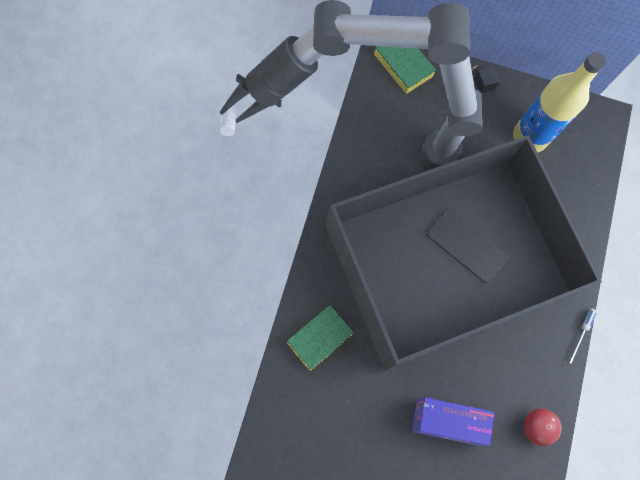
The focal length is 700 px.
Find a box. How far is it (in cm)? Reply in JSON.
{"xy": [453, 421], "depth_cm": 120.9}
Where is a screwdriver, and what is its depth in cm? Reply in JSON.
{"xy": [585, 327], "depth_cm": 132.8}
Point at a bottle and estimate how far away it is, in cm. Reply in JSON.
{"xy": [559, 103], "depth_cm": 125.1}
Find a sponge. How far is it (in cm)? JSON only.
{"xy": [405, 66], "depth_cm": 143.7}
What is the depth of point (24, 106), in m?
2.18
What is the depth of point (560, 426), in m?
1.24
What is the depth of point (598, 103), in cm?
147.8
